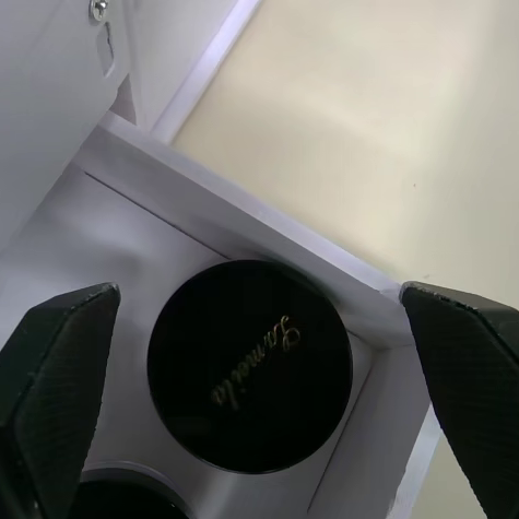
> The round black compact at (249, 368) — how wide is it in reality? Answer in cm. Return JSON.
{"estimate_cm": 5.0}
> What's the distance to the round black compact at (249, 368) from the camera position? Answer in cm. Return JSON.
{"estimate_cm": 10.6}
